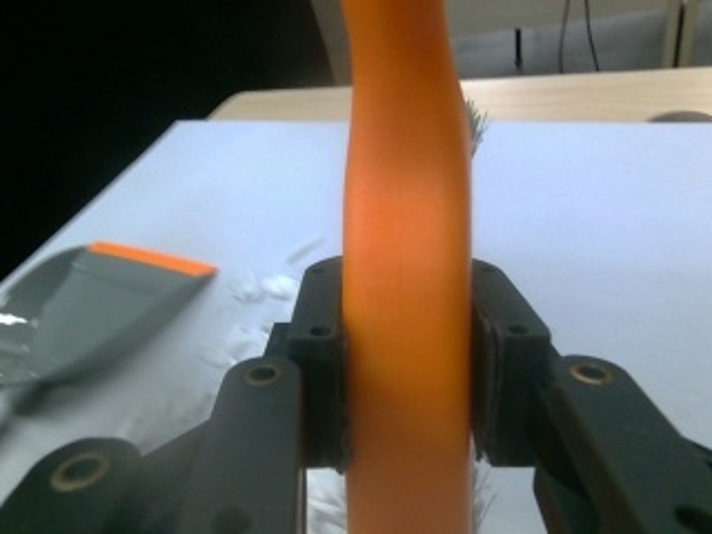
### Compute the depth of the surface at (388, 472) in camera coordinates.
83 mm.

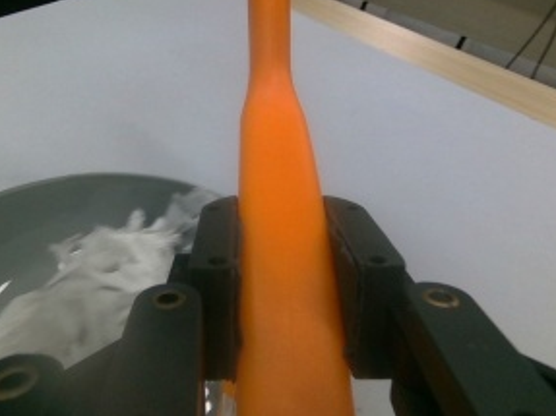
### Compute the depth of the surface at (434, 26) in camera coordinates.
1377 mm.

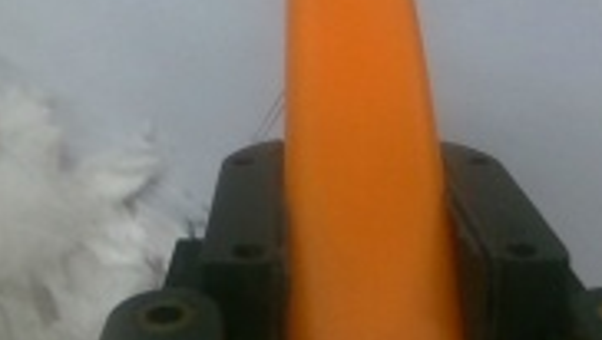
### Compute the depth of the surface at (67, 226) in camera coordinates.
204 mm.

